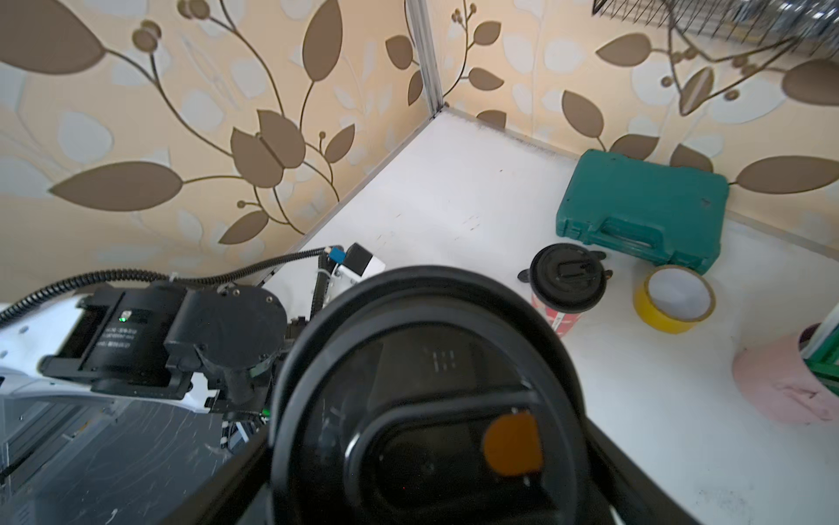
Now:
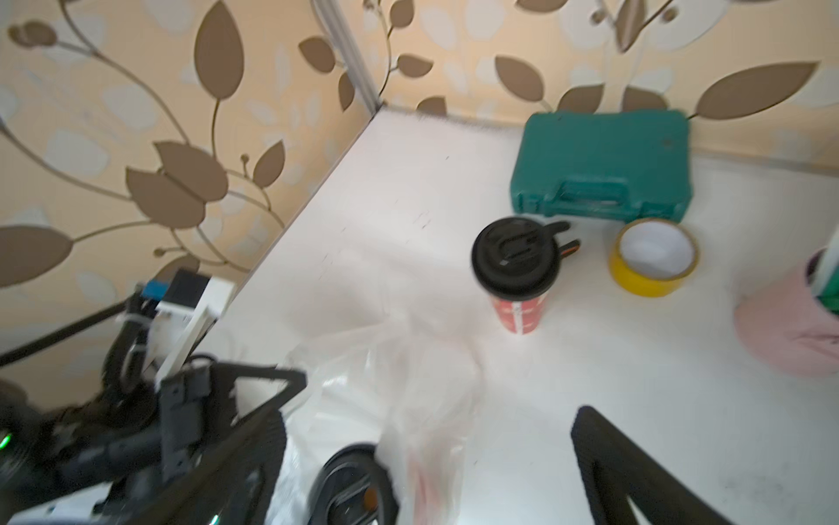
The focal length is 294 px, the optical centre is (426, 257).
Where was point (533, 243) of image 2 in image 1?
[584, 269]
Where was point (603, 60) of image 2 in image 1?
[663, 117]
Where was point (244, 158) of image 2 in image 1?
[322, 134]
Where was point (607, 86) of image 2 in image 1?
[661, 140]
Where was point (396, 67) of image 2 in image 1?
[467, 77]
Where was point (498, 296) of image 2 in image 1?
[547, 305]
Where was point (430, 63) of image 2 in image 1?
[501, 81]
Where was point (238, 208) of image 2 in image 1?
[308, 177]
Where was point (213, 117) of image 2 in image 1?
[306, 96]
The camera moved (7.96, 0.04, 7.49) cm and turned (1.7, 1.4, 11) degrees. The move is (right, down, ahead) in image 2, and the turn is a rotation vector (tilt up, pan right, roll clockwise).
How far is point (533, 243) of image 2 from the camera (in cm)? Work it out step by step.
Same point in image 1: (584, 269)
Lens distortion: small
Without the rotation = (584, 269) rotated by (-1.7, -1.4, -11) degrees = (575, 248)
Disparity in x = 575 - 533 = 42 px
Pixels from centre = 575 - 426 = 149 px
Depth = (focal length · move right - pixels from centre · move ahead) / disparity = (294 · 7.96 - 149 · 7.49) / 42 = (2340.24 - 1116.01) / 42 = 1224.23 / 42 = 29.1 cm
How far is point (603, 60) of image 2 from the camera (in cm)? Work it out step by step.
Same point in image 1: (663, 117)
Lens distortion: small, but non-square pixels can throw off triangulation
Depth by eye ≈ 47.2 cm
